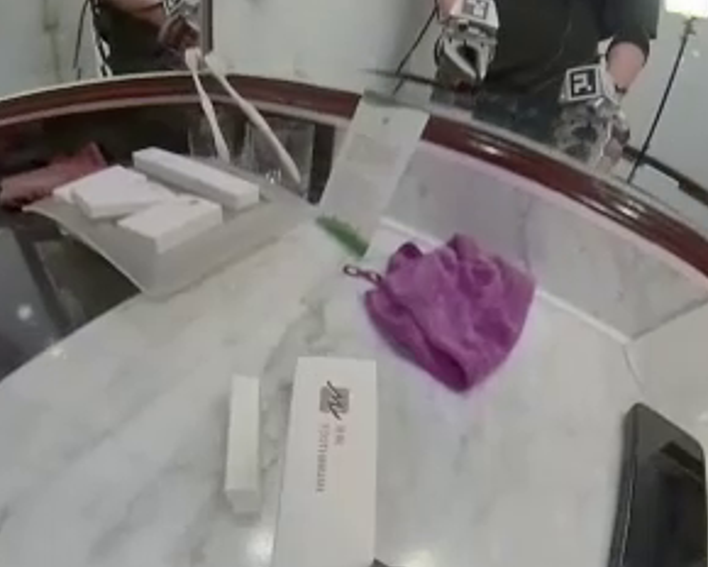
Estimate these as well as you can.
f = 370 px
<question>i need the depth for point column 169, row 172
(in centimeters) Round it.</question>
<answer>~37 cm</answer>
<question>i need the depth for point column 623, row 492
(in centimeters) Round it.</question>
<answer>~19 cm</answer>
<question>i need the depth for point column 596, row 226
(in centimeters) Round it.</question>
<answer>~34 cm</answer>
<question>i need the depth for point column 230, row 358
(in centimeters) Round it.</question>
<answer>~24 cm</answer>
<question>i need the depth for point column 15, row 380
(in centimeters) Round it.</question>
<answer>~19 cm</answer>
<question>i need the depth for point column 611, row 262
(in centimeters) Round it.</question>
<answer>~34 cm</answer>
